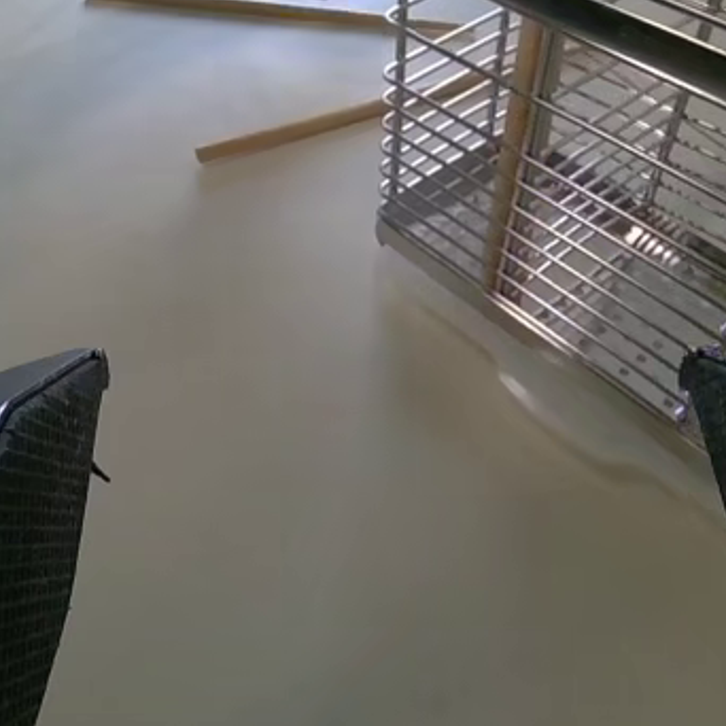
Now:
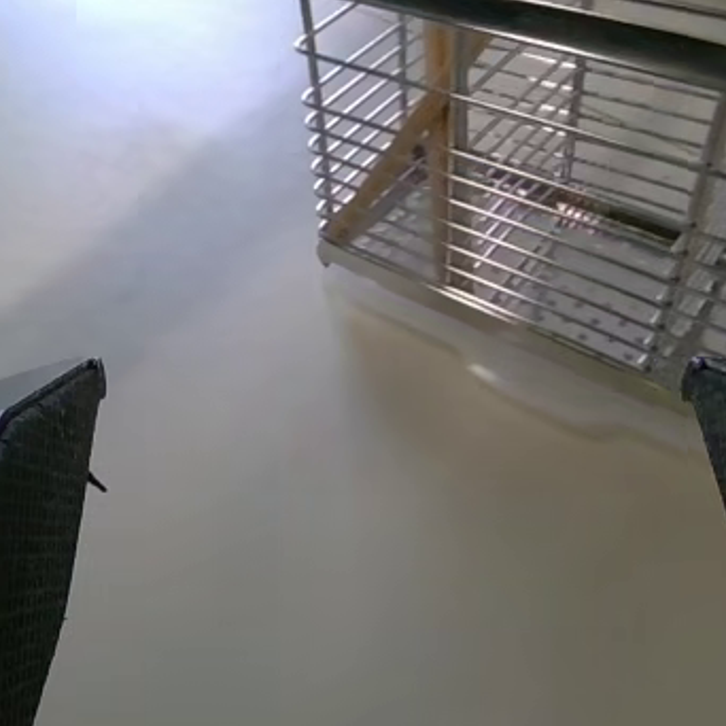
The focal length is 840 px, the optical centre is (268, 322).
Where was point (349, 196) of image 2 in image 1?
[413, 180]
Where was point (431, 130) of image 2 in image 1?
[510, 129]
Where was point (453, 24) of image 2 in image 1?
[548, 24]
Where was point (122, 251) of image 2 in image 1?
[182, 190]
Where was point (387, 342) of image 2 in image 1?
[425, 336]
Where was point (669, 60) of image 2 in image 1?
out of view
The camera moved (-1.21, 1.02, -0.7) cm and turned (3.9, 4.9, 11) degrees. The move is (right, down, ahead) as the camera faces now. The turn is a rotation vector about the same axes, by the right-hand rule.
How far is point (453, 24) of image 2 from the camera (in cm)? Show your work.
Match in image 1: (548, 24)
Lens distortion: small
Without the rotation = (548, 24) rotated by (-3.9, -4.9, -11) degrees = (412, 53)
Parallax in x = 412 - 453 = -41 px
Pixels from centre = 412 - 268 = 144 px
Depth = (focal length × move right - pixels from centre × move ahead) / parallax = (840 × (-1.21) - 144 × (-0.7)) / (-41) = (-1016.4 - (-100.8)) / (-41) = -915.6 / (-41) = 22.3 cm
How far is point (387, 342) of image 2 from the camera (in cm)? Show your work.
Match in image 1: (425, 336)
Lens distortion: small
Without the rotation = (425, 336) rotated by (-3.9, -4.9, -11) degrees = (358, 369)
Parallax in x = 358 - 387 = -29 px
Pixels from centre = 358 - 268 = 90 px
Depth = (focal length × move right - pixels from centre × move ahead) / parallax = (840 × (-1.21) - 90 × (-0.7)) / (-29) = (-1016.4 - (-63)) / (-29) = -953.4 / (-29) = 32.9 cm
